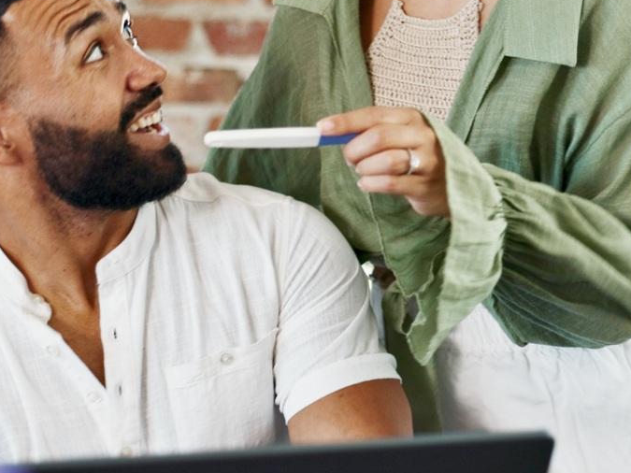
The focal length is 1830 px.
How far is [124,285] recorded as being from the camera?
65.2 inches

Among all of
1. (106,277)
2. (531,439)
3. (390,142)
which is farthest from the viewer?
(106,277)

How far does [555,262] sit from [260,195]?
13.5 inches

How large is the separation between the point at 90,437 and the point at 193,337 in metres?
0.13

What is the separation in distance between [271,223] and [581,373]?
1.12 ft

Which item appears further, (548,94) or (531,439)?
(548,94)

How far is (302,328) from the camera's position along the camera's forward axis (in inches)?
65.6

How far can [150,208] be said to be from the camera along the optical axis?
5.59ft

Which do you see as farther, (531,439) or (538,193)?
(538,193)

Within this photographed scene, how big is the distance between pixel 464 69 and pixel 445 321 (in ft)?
1.30

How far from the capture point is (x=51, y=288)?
1.68m

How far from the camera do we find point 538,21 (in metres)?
1.70

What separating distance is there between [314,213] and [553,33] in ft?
0.93

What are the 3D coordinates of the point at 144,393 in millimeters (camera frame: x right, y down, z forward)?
(-151, 139, 1635)

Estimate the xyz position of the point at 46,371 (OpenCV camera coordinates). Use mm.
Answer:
(-236, 119, 1629)

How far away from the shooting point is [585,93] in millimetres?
1707

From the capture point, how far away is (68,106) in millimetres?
1645

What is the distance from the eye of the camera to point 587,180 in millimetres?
1688

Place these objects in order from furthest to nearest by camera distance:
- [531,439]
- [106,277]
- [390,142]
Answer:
1. [106,277]
2. [390,142]
3. [531,439]

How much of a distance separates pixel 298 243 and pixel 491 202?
1.01 feet

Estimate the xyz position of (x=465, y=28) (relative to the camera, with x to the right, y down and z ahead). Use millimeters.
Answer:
(148, -205, 1804)

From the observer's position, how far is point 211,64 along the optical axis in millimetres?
3081
